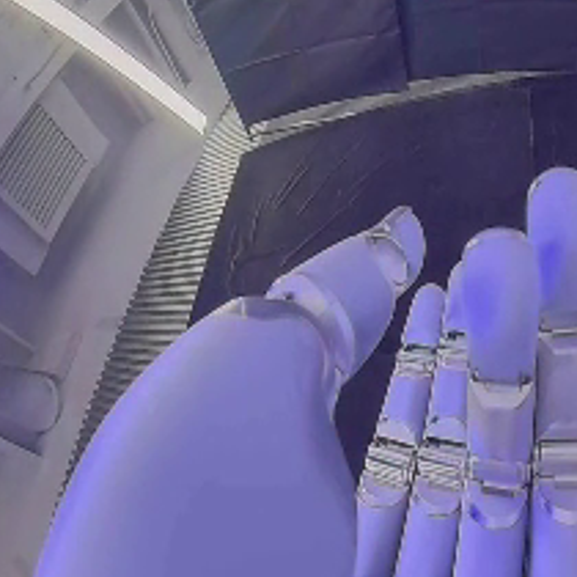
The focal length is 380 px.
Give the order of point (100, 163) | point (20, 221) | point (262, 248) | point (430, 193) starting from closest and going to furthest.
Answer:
point (430, 193) < point (262, 248) < point (20, 221) < point (100, 163)

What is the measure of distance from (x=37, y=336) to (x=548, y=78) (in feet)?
7.101

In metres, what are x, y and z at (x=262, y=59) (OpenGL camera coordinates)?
(-0.109, 0.720, -1.392)

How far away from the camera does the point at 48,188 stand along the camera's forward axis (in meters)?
1.593

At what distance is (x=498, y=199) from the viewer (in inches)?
34.95

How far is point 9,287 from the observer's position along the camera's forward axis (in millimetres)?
1440

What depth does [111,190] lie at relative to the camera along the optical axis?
1.817 metres

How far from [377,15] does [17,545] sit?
1978mm

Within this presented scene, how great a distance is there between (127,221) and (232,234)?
0.718m

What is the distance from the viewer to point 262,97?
1.512m

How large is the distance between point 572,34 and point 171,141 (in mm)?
1939

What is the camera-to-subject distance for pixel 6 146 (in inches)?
56.11

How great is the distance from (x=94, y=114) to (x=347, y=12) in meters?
1.419

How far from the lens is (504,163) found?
943mm

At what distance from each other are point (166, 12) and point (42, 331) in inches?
82.22

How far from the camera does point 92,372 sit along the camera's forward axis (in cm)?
131.9

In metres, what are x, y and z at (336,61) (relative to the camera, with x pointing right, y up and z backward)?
(0.166, 0.684, -1.324)

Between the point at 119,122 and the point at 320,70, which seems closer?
the point at 320,70

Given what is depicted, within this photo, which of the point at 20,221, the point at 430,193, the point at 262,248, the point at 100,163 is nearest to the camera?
the point at 430,193

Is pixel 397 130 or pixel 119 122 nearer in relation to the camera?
pixel 397 130

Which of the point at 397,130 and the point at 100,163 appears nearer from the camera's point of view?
the point at 397,130

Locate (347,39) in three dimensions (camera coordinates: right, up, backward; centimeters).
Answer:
(19.5, 72.1, -125.1)

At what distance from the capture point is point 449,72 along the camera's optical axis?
125.5cm
